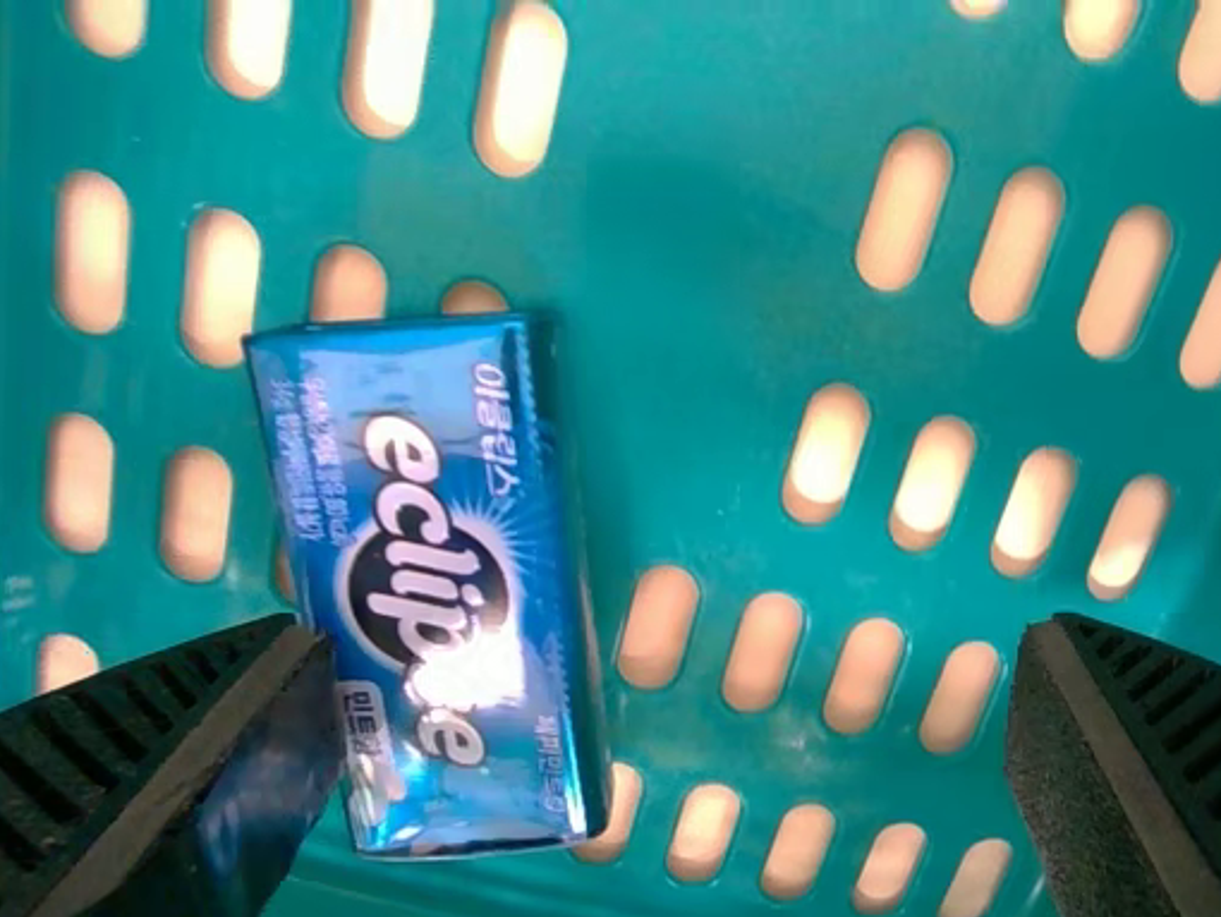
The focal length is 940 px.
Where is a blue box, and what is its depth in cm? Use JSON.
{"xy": [417, 456], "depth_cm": 11.5}
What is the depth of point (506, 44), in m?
0.126
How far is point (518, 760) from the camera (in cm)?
12.7
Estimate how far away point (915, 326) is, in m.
0.142
